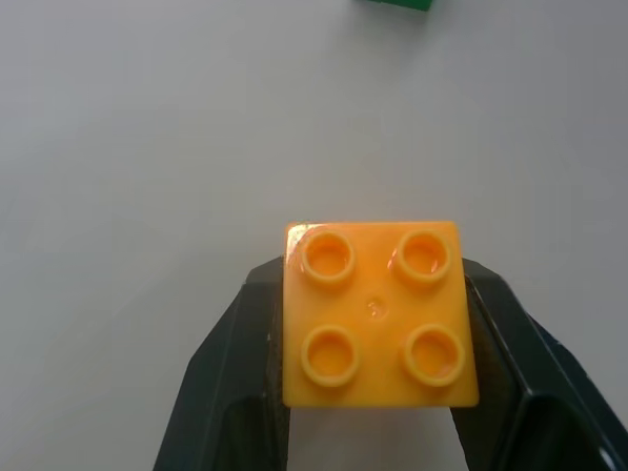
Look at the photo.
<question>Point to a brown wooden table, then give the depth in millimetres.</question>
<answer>Not in frame</answer>
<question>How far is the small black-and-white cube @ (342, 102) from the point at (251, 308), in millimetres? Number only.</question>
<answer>No small black-and-white cube in view</answer>
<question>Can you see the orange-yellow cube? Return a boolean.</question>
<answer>True</answer>
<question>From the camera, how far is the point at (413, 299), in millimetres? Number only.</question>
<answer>74</answer>
